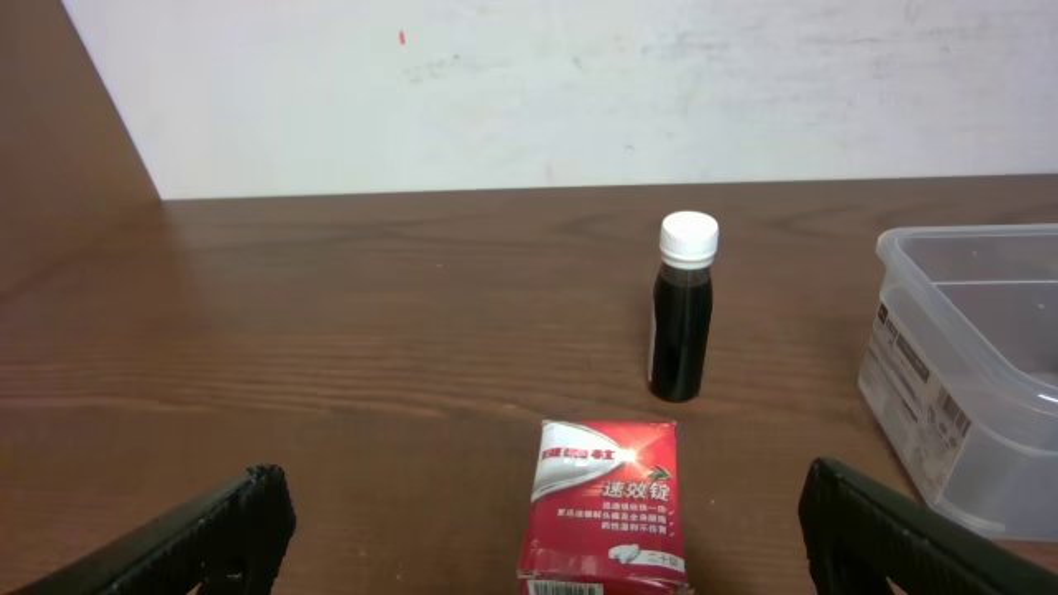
Report x, y, z in cm for the bottle, relative to the camera, with axes x right, y down, z forward. -> (8.2, 0.7, 29.6)
In the camera's frame, with x right, y down, z forward, what is the (x, y, z) position of the white printed sticker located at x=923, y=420 in cm? -> (19.4, 6.0, 26.3)
